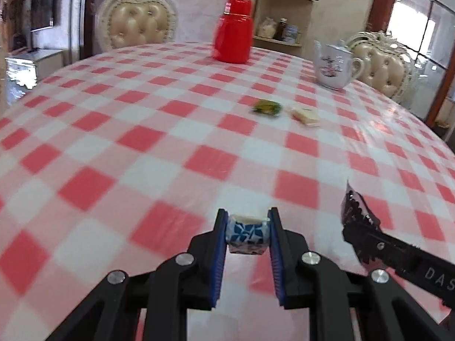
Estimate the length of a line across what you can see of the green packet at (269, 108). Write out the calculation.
Actual size ≈ 5.0 cm
Opposite edges: (254, 104), (280, 111)
Apparent size = √((280 - 254)² + (111 - 104)²) = 27 px
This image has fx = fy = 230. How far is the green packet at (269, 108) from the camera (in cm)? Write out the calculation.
Depth = focal length · actual size / apparent size = 230 · 5.0 / 27 = 42.6 cm
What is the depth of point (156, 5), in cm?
108.6
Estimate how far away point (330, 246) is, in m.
0.208
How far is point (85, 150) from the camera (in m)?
0.245
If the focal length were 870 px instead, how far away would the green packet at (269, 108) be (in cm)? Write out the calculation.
Depth = focal length · actual size / apparent size = 870 · 5.0 / 27 = 161.1 cm
